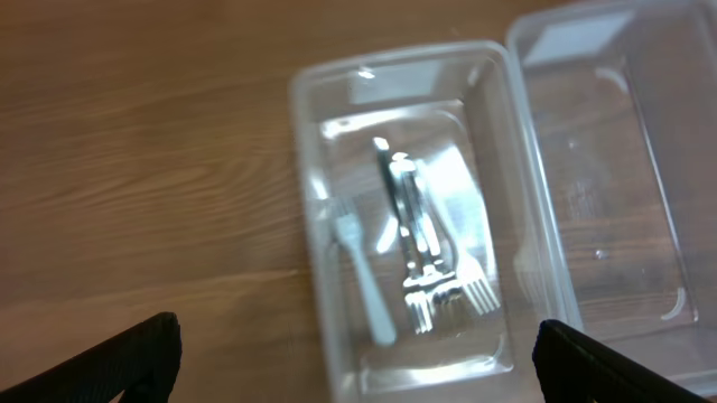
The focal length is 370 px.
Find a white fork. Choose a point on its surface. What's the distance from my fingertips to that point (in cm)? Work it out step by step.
Where the fingertips would meet: at (356, 331), depth ≈ 9.5 cm
White fork: at (347, 223), depth ≈ 38.0 cm
Forward = object depth − fingertip depth = 38.0 − 9.5 = 28.5 cm
Right of the fingertips ≈ -1.2 cm
Down from the fingertips ≈ -1.2 cm
Total distance = √(forward² + right² + down²) = √(28.5² + (-1.2)² + (-1.2)²) = 28.6 cm
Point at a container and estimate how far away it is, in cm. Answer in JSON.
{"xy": [556, 128], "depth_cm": 39.6}
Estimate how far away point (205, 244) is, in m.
0.39
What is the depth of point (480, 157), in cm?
39.4
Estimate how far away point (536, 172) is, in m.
0.29
